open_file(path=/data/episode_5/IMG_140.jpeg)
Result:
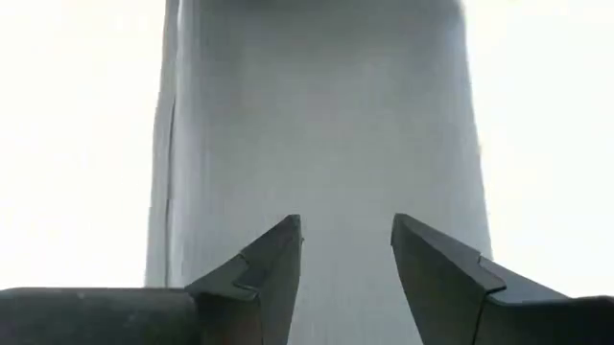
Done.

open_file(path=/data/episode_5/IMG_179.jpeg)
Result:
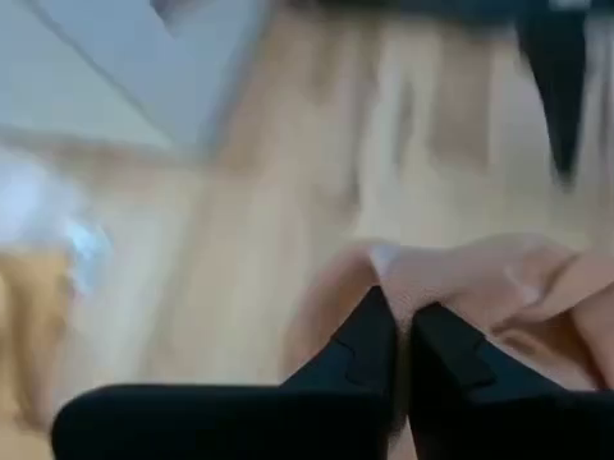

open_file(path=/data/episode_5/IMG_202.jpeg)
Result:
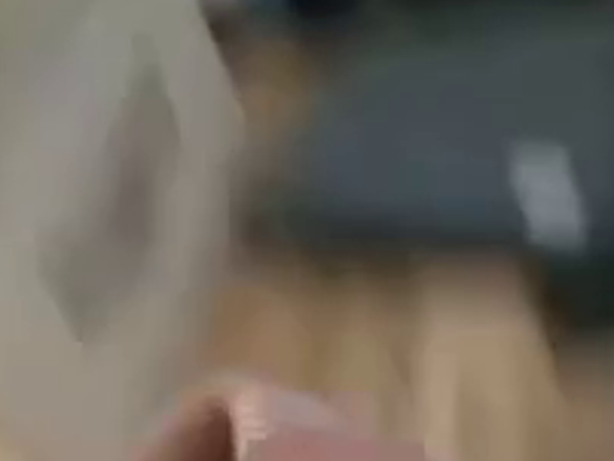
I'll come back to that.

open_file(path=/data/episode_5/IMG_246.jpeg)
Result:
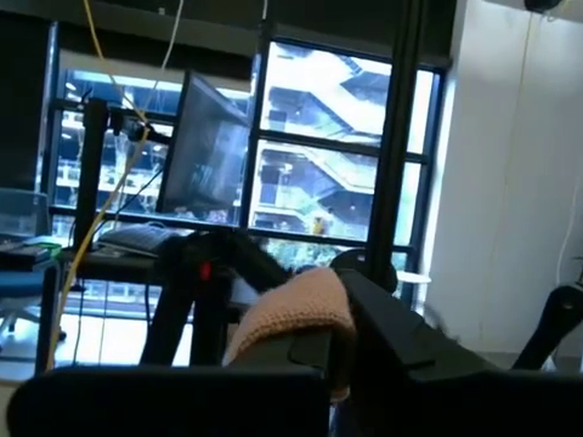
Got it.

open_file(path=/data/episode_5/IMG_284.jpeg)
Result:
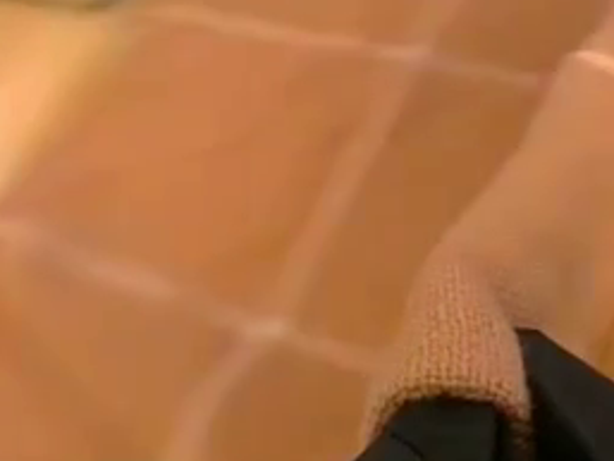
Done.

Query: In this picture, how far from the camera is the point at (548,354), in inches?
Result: approximately 3.7 in
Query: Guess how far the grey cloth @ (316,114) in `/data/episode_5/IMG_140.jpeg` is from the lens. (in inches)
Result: approximately 7.5 in
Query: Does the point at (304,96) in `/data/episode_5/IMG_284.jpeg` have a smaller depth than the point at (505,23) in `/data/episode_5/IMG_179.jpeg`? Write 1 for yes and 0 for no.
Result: 0
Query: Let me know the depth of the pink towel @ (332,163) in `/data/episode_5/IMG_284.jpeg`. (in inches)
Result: approximately 16.0 in
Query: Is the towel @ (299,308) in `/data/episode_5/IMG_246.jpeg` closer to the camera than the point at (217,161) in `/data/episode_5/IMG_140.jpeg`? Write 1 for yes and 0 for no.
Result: 1
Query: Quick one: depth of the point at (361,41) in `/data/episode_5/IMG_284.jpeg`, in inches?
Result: approximately 17.7 in
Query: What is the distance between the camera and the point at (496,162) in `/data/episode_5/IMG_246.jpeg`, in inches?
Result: approximately 99.0 in
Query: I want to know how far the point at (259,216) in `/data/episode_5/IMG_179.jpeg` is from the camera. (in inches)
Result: approximately 13.2 in
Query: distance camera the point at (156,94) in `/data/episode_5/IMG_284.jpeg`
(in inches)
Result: approximately 18.3 in
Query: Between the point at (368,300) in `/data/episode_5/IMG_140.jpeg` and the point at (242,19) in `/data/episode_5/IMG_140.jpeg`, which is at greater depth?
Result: the point at (242,19) in `/data/episode_5/IMG_140.jpeg`
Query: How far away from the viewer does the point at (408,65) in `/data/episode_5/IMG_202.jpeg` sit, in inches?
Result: approximately 25.6 in
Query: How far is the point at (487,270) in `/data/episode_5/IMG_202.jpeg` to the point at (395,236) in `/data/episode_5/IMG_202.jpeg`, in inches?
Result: approximately 2.0 in
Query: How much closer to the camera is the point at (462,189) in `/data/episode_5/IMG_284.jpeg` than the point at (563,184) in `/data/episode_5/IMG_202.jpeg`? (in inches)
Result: 6.5 in
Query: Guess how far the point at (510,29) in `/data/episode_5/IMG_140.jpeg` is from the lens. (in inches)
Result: approximately 7.2 in
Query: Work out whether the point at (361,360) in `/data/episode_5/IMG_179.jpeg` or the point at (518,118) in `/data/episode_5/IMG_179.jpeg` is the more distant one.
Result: the point at (518,118) in `/data/episode_5/IMG_179.jpeg`
